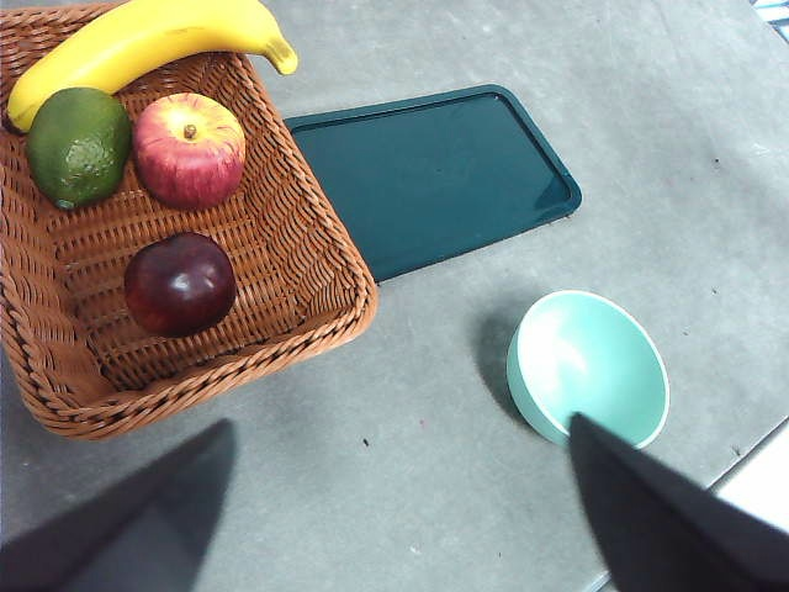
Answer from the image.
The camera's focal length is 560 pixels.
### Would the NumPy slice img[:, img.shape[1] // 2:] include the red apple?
no

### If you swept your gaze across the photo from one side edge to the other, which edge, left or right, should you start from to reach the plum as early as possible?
left

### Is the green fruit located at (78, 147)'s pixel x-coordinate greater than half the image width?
no

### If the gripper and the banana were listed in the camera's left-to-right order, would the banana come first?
yes

